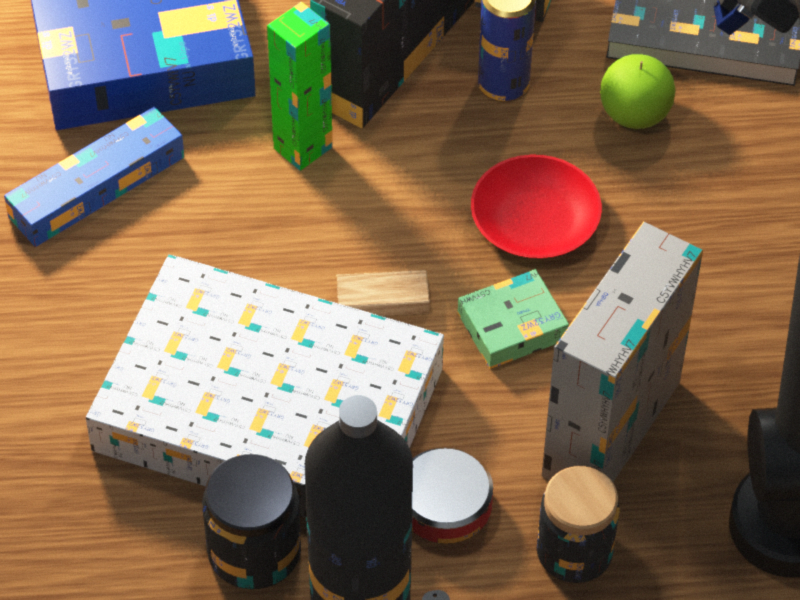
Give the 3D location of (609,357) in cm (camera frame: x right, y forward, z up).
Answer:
(17.7, 210.8, -4.8)

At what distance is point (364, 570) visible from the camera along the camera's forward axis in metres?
2.069

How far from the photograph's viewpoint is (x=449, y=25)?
259.4 centimetres

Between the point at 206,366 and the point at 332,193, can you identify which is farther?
the point at 332,193

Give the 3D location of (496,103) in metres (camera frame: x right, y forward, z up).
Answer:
(0.098, 2.543, 0.200)

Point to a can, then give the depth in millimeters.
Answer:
(506, 48), 2474 millimeters

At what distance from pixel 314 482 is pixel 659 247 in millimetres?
393

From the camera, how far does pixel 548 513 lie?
7.076 feet

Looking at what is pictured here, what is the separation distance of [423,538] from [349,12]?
1.715 feet

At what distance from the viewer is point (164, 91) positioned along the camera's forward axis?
8.226ft

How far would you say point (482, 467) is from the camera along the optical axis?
7.375 feet

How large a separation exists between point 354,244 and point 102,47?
0.328 metres

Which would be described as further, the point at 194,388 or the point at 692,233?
the point at 692,233

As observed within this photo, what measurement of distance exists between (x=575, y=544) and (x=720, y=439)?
0.734ft

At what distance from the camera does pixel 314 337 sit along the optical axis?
7.555 feet

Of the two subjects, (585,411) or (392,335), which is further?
(392,335)

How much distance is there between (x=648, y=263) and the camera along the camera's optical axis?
85.28 inches

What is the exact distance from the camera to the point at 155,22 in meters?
2.522
